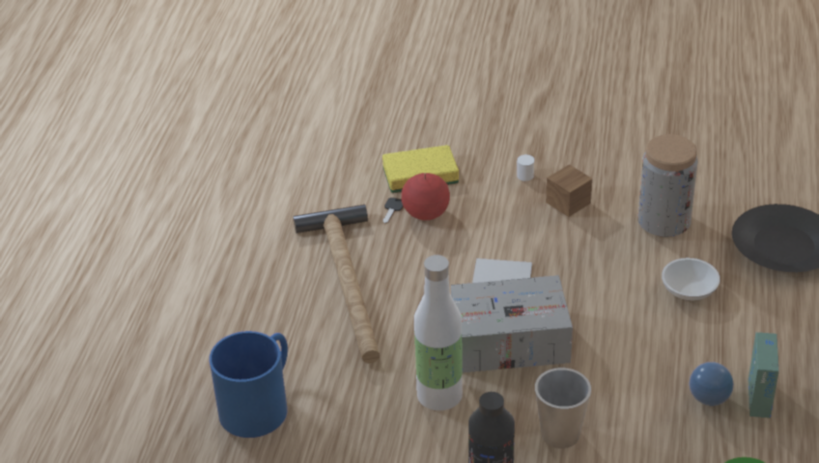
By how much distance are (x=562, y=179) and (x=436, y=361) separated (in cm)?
46.4

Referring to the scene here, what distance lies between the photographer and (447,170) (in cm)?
229.8

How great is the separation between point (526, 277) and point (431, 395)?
0.29 m

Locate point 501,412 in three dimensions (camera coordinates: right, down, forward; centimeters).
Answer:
(11.0, 21.7, 178.4)

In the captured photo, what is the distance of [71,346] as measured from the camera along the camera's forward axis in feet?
6.77

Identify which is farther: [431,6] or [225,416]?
[431,6]

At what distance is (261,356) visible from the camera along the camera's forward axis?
1.95m

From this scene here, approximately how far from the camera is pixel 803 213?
86.97 inches

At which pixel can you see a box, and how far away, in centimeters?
[513,323], 197.3 centimeters

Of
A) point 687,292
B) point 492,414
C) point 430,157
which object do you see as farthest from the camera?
point 430,157

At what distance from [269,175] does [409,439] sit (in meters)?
0.60

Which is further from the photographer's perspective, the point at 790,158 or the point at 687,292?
the point at 790,158

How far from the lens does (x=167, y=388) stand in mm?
1996

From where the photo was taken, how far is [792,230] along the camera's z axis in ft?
7.21

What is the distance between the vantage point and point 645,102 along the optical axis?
8.081ft

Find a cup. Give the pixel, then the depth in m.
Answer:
[562, 405], 1.912 m

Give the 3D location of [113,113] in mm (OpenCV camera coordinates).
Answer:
(-494, -198, 2488)

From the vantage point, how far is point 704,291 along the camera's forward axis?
2.10m

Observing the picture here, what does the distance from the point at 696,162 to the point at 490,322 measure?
1.348ft
